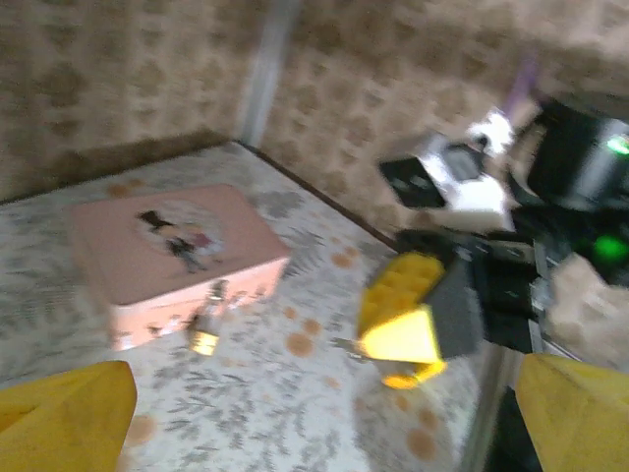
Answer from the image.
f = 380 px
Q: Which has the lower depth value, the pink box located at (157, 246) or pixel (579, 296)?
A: The pink box located at (157, 246)
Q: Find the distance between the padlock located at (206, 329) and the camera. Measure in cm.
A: Approx. 49.6 cm
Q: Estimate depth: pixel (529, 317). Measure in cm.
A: Approx. 20.7 cm
